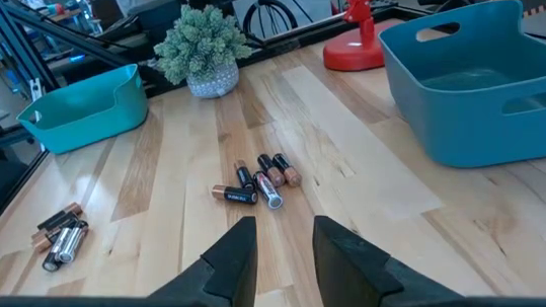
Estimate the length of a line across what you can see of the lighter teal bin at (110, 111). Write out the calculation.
True size ~ 19.7 cm
Opposite edges: (30, 131), (144, 91)
Size in the image = sqrt((144 - 30)**2 + (131 - 91)**2) = 121 px
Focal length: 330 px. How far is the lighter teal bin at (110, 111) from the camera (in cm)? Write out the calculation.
Distance from the camera = focal length * true size / size in the image = 330 * 19.7 / 121 = 53.7 cm
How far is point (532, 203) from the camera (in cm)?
23.6
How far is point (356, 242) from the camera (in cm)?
8.3
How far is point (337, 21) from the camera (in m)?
0.72
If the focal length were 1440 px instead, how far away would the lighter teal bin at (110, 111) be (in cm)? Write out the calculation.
Distance from the camera = focal length * true size / size in the image = 1440 * 19.7 / 121 = 234.4 cm
